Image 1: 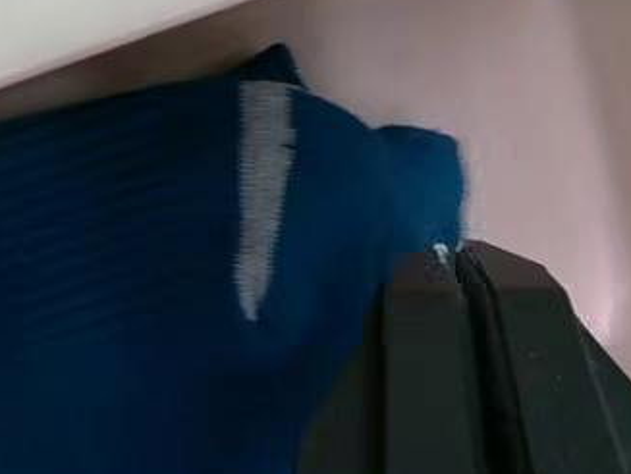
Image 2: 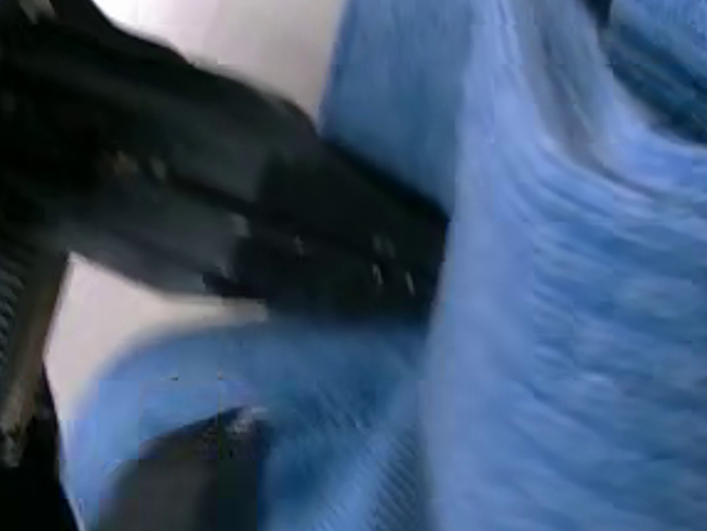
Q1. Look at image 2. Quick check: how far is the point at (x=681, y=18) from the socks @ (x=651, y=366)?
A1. My estimate is 1.5 inches.

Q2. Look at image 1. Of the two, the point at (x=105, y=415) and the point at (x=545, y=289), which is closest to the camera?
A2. That would be the point at (x=545, y=289).

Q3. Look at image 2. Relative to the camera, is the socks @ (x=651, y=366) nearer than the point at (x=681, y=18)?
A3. Yes.

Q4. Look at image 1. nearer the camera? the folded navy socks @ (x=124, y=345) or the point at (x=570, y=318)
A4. The point at (x=570, y=318), by the look of it.

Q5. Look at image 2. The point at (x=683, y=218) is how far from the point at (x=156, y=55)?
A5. The distance is about 3.8 inches.

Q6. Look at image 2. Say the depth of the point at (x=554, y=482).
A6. It's roughly 2.3 inches from the lens.

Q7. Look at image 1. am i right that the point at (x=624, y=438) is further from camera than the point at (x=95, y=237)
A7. No.

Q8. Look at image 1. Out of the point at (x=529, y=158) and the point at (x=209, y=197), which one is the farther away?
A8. That's the point at (x=529, y=158).

